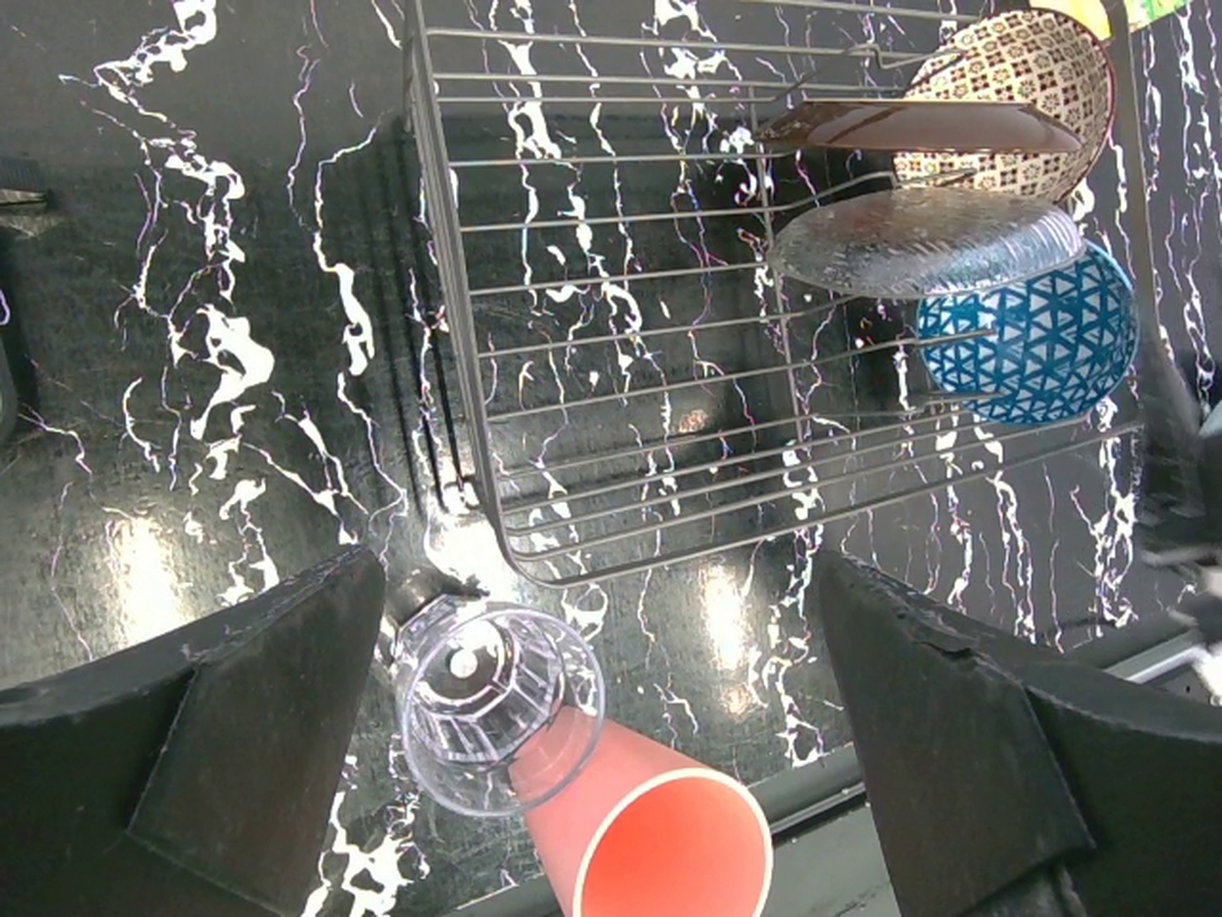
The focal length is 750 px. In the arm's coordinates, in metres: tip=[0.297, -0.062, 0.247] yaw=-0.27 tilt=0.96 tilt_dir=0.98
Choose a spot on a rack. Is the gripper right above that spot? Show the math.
Rack: pixel (631, 344)
Going straight down, the gripper lands at: (408, 512)
Offset right in the image ≈ 0.118 m
Offset up in the image ≈ 0.093 m
Image right, in the arm's axes = (cos(yaw), sin(yaw)) = (cos(-0.27), sin(-0.27)) = (0.964, -0.267)
Image up, in the arm's axes = (-sin(yaw), cos(yaw)) = (0.267, 0.964)
Move = offset right × image right + offset up × image up = 0.118 × (0.964, -0.267) + 0.093 × (0.267, 0.964) = (0.139, 0.058) m
Goal = tip + move = (0.297, -0.062) + (0.139, 0.058) = (0.436, -0.004) m
Distance to move = √(0.139² + 0.058²) = 0.151 m
Lined up (within 0.02 m)? 0.151 ≥ 0.02, so no
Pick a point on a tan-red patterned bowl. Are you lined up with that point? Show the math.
Tan-red patterned bowl: pixel (1032, 65)
Going straight down, the gripper lands at: (408, 512)
Offset right in the image ≈ 0.311 m
Offset up in the image ≈ 0.249 m
Image right, in the arm's axes = (cos(yaw), sin(yaw)) = (cos(-0.27), sin(-0.27)) = (0.964, -0.267)
Image up, in the arm's axes = (-sin(yaw), cos(yaw)) = (0.267, 0.964)
Move = offset right × image right + offset up × image up = 0.311 × (0.964, -0.267) + 0.249 × (0.267, 0.964) = (0.366, 0.157) m
Goal = tip + move = (0.297, -0.062) + (0.366, 0.157) = (0.663, 0.095) m
Distance to move = √(0.366² + 0.157²) = 0.398 m
Lined up (within 0.02 m)? 0.398 ≥ 0.02, so no
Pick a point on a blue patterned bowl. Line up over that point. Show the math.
Blue patterned bowl: pixel (1032, 337)
Going straight down, the gripper lands at: (408, 512)
Offset right in the image ≈ 0.368 m
Offset up in the image ≈ 0.111 m
Image right, in the arm's axes = (cos(yaw), sin(yaw)) = (cos(-0.27), sin(-0.27)) = (0.964, -0.267)
Image up, in the arm's axes = (-sin(yaw), cos(yaw)) = (0.267, 0.964)
Move = offset right × image right + offset up × image up = 0.368 × (0.964, -0.267) + 0.111 × (0.267, 0.964) = (0.384, 0.009) m
Goal = tip + move = (0.297, -0.062) + (0.384, 0.009) = (0.681, -0.053) m
Distance to move = √(0.384² + 0.009²) = 0.384 m
Already lined up (within 0.02 m)? 0.384 ≥ 0.02, so no
